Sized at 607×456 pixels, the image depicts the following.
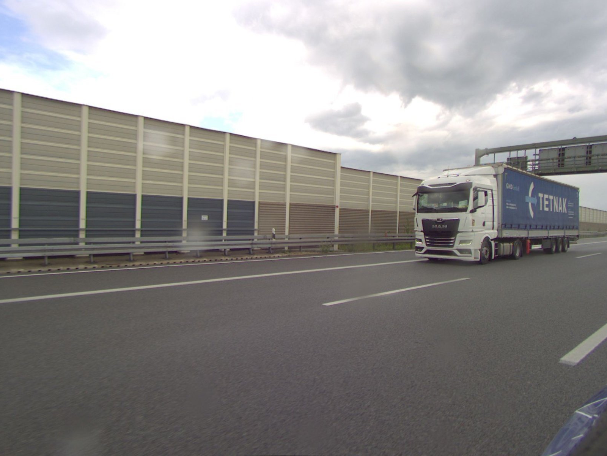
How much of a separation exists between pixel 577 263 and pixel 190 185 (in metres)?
16.0

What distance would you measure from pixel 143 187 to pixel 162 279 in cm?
682

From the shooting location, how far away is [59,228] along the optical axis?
1296 cm

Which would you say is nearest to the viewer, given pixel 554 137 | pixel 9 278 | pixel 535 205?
pixel 9 278

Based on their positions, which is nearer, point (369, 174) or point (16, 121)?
point (16, 121)

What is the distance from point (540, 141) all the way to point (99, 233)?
3676 centimetres

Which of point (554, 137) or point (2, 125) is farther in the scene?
point (554, 137)

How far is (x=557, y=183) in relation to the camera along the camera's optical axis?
71.0ft

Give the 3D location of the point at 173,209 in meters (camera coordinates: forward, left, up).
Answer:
(15.81, 5.54, 0.73)

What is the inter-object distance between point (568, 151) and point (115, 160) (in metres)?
36.0

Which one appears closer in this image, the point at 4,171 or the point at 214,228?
the point at 4,171

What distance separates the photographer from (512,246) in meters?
17.1

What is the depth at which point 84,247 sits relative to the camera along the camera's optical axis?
40.2 feet

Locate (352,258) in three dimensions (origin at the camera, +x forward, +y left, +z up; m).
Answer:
(15.85, -2.02, -1.25)

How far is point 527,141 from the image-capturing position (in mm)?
35778

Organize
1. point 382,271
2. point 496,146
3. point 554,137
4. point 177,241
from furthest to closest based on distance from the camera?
point 496,146 > point 554,137 > point 177,241 > point 382,271

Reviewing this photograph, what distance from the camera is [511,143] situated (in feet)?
121

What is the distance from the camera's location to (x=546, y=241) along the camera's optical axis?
67.3 ft

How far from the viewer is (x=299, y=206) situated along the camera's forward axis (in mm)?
20428

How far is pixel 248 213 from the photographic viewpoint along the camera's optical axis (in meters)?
18.4

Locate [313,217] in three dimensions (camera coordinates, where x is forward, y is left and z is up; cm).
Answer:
(2127, -55, 57)

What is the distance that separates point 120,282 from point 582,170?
1459 inches

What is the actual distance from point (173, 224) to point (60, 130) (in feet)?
17.4
